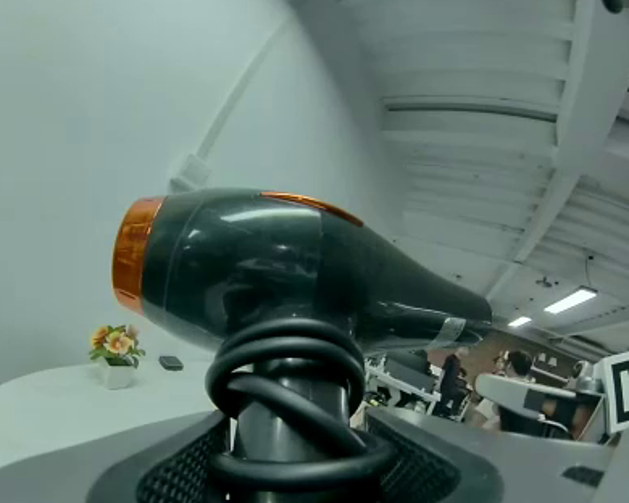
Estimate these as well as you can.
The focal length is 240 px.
What's the distance to pixel (436, 258) from the camera position? A rough figure will do. Reply in plain English.

Pixel (436, 258) has a depth from the camera of 381 centimetres.

Depth reading at pixel (104, 121)? A rough figure will do. Reply in plain English.

The distance from the camera to pixel (104, 121) is 43 centimetres.

Distance from pixel (402, 165) to pixel (104, 121)? A rough figure will do. Reply in plain English.

Taking depth into account, pixel (104, 121) and pixel (402, 165) are 216 centimetres apart.

Please report the distance between the lens and pixel (402, 165). A rough figure will do. Reply in plain English.

Pixel (402, 165) lies at roughly 213 centimetres from the camera.

Quick one: how much further out is pixel (505, 336) than pixel (178, 387)? A rough figure will do. Reply in plain English.

Along the viewing axis, pixel (505, 336) lies beyond pixel (178, 387) by 310 centimetres.

